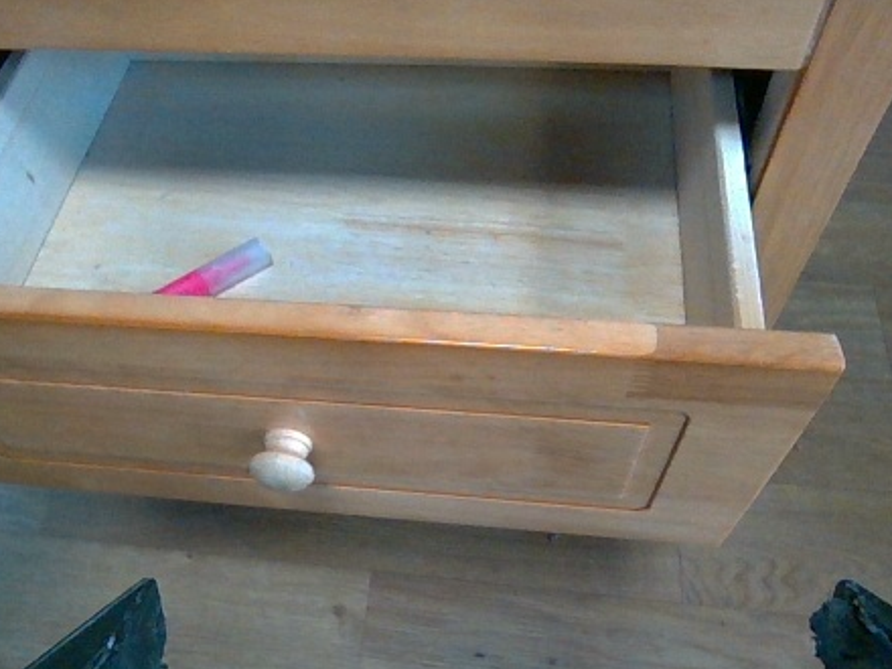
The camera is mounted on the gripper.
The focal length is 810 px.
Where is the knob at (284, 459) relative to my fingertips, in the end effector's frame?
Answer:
The fingertips will meet the knob at (284, 459) after a gripper-frame move of 0.055 meters left, 0.091 meters down and 0.173 meters forward.
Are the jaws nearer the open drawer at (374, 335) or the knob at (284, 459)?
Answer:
My pick is the open drawer.
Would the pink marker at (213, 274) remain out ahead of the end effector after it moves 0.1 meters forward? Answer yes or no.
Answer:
Yes
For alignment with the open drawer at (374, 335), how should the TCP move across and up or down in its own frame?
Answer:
You'd move 0.020 meters left and 0.033 meters down.
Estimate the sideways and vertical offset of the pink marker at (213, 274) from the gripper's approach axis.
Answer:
The gripper should go 0.104 meters left and 0.064 meters down.
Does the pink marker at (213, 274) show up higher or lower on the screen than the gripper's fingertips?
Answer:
The pink marker at (213, 274) is higher in the shot.
